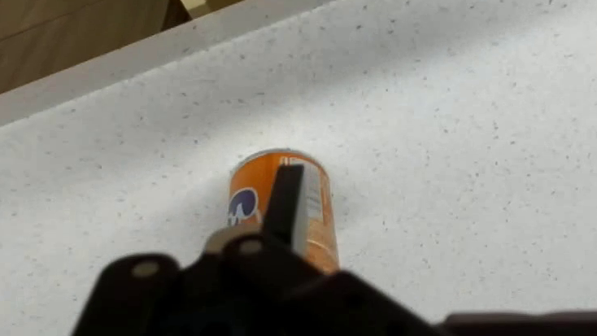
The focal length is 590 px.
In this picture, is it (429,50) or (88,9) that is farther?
(88,9)

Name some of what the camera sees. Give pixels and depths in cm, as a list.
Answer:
- orange can (321, 242): 29.0 cm

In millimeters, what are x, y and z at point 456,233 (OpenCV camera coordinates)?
(105, 43, 392)

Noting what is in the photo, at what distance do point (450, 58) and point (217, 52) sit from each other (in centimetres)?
11.6

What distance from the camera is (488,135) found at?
333mm

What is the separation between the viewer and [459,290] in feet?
1.43

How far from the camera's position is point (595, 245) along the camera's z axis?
410 millimetres

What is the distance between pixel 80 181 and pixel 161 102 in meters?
0.07

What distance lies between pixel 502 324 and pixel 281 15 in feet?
0.71

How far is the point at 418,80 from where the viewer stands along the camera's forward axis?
0.30 meters

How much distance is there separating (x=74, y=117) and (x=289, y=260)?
0.23 meters

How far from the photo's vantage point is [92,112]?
0.31 m

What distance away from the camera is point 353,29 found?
281mm

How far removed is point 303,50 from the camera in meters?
0.29

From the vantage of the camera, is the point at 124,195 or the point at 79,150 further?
the point at 124,195

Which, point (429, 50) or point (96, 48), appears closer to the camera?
point (429, 50)

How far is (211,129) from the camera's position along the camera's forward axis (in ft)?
1.05

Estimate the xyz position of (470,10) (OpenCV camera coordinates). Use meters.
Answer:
(0.083, -0.076, 0.276)
